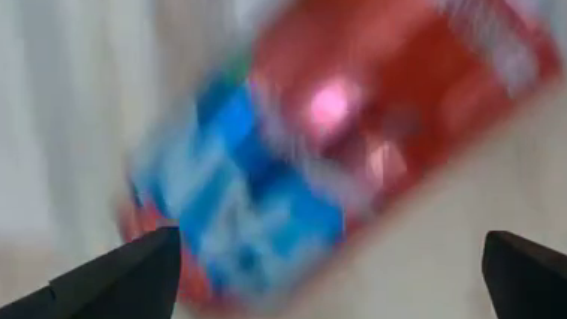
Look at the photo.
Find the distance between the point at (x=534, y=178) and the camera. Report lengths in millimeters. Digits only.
166
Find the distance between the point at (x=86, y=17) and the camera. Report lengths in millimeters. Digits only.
181
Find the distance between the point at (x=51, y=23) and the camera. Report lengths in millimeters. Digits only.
185
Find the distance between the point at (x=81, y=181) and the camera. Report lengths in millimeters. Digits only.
202
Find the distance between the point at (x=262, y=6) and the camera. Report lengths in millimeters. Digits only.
168
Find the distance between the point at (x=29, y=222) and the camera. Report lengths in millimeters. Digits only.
214
